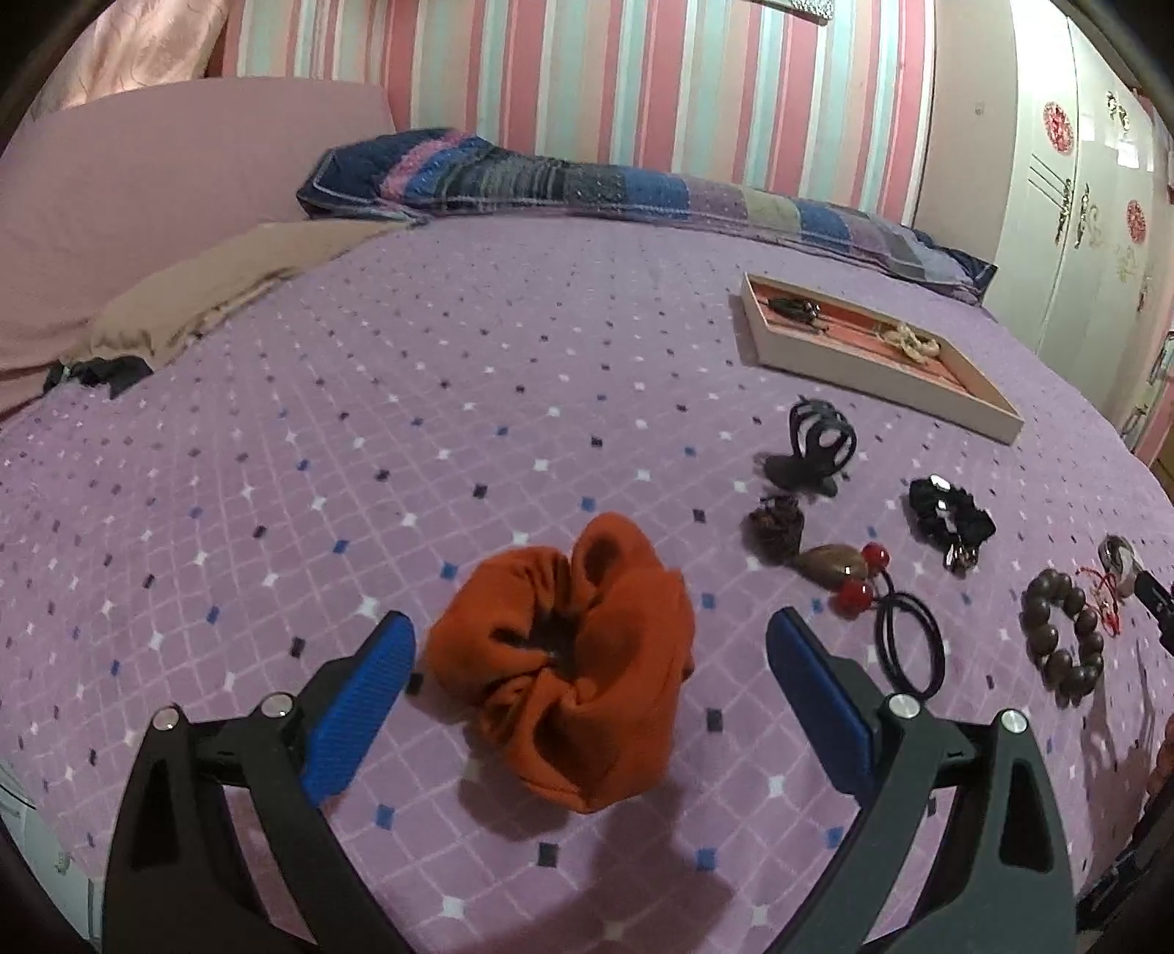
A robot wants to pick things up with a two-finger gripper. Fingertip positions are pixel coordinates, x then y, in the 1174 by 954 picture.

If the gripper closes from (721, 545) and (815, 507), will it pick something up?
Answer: Yes

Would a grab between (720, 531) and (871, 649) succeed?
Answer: No

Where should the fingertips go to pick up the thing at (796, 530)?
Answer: [[751, 506], [892, 611]]

